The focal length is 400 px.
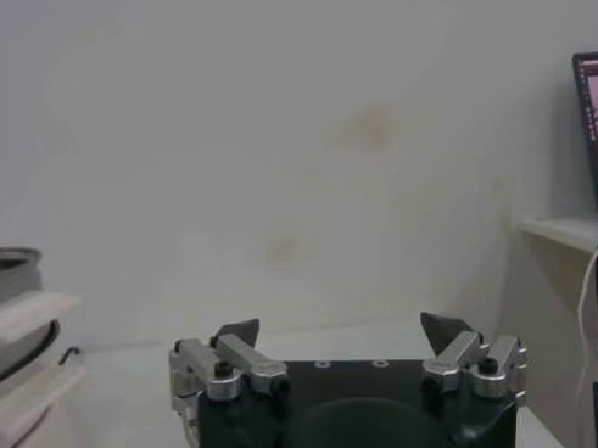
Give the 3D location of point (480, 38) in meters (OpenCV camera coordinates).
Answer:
(0.289, -0.295, 0.623)

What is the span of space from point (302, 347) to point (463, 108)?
1.508 ft

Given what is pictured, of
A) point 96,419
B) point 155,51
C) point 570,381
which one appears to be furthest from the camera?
point 570,381

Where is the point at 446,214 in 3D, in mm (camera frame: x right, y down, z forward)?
(248, -15, 662)

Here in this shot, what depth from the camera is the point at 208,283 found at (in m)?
0.67

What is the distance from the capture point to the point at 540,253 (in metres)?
0.68

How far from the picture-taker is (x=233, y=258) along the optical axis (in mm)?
664

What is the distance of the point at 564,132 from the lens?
2.128 feet

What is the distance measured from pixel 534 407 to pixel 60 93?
0.97 meters

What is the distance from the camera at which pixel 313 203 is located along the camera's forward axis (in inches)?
25.76

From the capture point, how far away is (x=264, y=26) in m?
0.61

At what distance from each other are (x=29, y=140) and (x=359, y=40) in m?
0.53

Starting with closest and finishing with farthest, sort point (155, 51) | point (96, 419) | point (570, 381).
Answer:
point (96, 419), point (155, 51), point (570, 381)

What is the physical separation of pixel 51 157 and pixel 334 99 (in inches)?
17.55

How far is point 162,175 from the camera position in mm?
644

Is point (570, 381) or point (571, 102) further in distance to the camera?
point (570, 381)

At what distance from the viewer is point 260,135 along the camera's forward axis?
638mm

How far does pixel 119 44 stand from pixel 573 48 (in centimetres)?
71.5

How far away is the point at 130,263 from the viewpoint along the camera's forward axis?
663mm

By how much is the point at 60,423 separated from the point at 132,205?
35.3 centimetres

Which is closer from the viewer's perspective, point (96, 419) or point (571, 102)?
point (96, 419)

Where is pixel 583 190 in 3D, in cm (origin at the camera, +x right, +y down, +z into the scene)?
(49.5, -5.8, 66.4)
